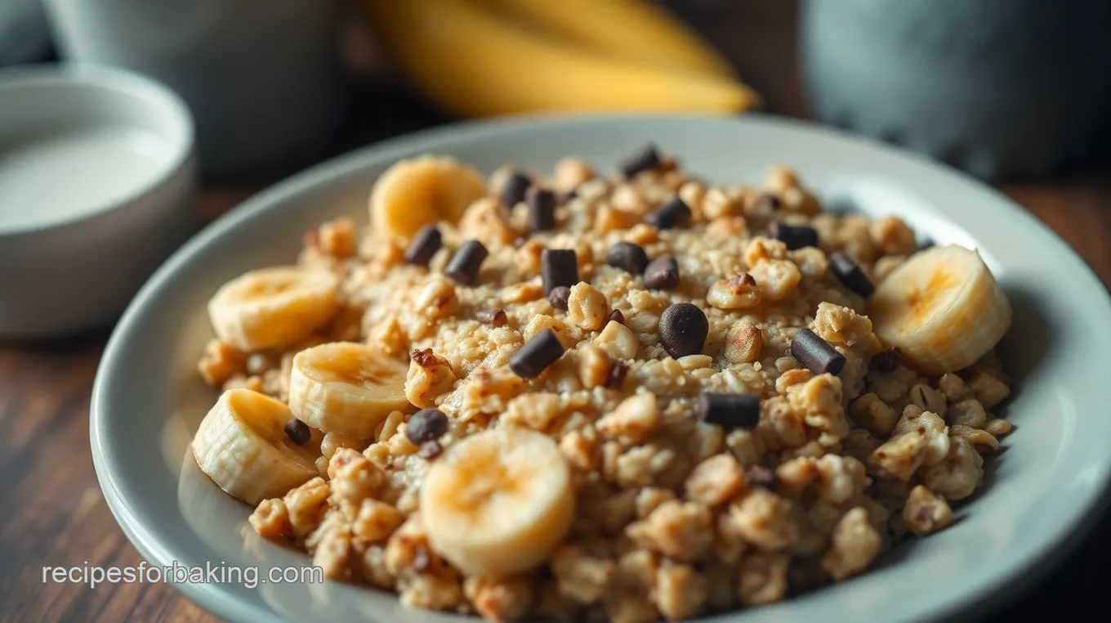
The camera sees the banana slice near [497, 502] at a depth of 30.4cm.
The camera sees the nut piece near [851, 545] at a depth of 30.4cm.
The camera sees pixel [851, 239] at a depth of 38.9cm.
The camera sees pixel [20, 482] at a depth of 39.5cm.
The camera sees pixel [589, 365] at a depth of 32.2cm.
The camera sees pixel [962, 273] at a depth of 35.9cm.
